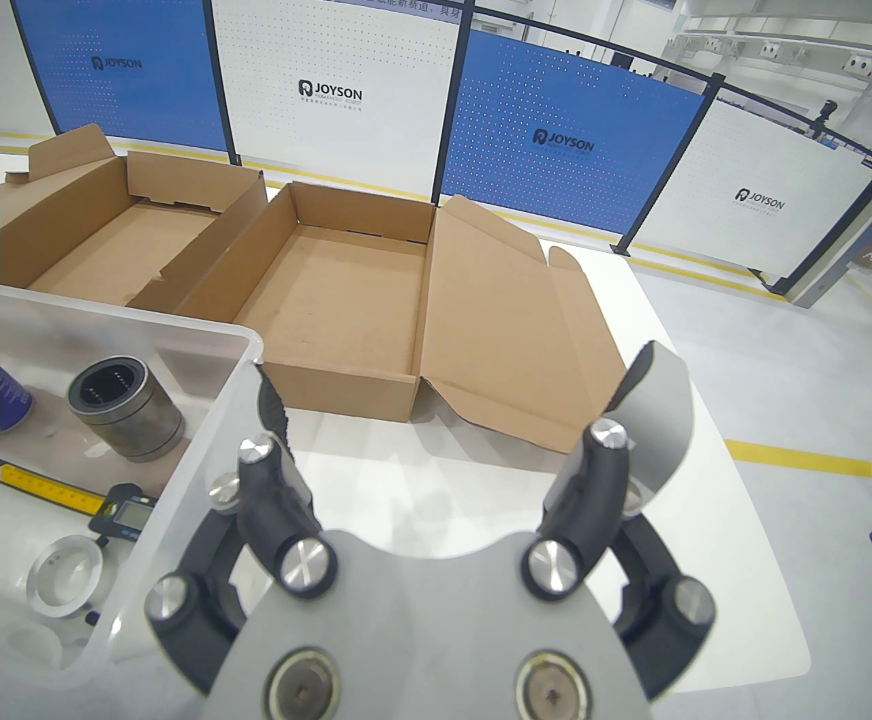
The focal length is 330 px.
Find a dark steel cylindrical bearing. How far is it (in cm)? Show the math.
Position in the image: (146, 433)
Edge pixels: (88, 367), (170, 449)
Size in the image = sqrt((170 - 88)**2 + (449 - 367)**2) = 116 px
Actual size ~ 8.3 cm
Distance from the camera = focal length * actual size / size in the image = 330 * 8.3 / 116 = 23.6 cm
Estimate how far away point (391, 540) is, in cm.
24.2
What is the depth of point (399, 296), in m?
0.424
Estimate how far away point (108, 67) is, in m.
1.889
